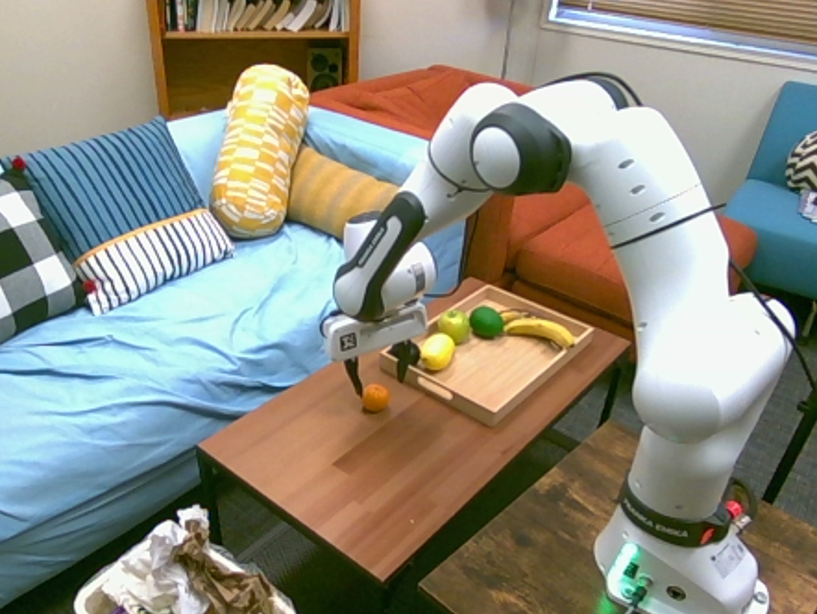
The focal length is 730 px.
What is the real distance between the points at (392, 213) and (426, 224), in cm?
5.0
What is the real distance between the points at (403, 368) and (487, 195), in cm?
47.8
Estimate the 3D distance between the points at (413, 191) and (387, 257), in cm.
10.3
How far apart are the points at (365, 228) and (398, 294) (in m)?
0.134
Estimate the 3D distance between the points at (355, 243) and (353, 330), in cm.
16.6
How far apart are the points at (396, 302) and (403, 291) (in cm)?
2.1
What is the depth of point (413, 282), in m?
1.156
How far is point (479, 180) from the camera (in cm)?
95.3
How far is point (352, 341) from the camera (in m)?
1.307
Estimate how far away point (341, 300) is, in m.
1.143
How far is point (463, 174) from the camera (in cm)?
95.2
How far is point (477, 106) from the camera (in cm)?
89.9
